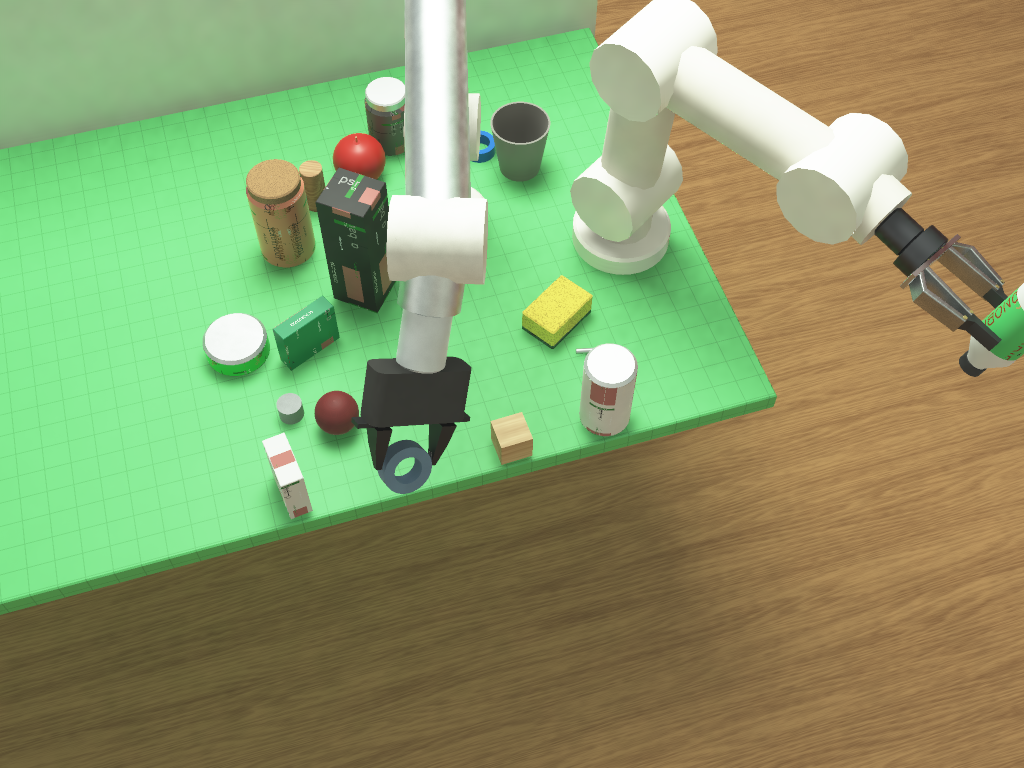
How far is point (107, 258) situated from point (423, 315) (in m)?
0.708

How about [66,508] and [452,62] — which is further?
[66,508]

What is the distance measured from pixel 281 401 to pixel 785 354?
1.215 m

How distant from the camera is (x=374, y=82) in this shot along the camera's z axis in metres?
1.776

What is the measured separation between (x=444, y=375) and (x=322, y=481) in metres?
0.342

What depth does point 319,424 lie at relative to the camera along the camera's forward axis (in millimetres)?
1542

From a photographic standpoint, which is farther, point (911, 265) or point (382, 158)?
point (382, 158)

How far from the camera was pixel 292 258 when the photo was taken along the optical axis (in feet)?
5.580

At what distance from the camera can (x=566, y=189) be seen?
71.09 inches

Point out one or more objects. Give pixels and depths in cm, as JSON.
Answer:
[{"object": "sponge", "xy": [556, 312], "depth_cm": 163.3}, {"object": "cylinder", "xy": [312, 181], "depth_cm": 172.4}]

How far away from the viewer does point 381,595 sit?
215.0 centimetres

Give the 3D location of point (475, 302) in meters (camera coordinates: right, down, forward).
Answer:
(-0.051, -0.113, 1.690)

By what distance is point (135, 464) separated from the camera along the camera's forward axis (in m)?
1.546

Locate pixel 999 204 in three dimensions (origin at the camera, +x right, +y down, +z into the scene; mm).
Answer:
(1065, -392, 2661)

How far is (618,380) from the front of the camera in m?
1.473

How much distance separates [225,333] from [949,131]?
1.877m

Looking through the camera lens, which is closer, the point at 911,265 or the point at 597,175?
the point at 911,265

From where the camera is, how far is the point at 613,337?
1.658 m
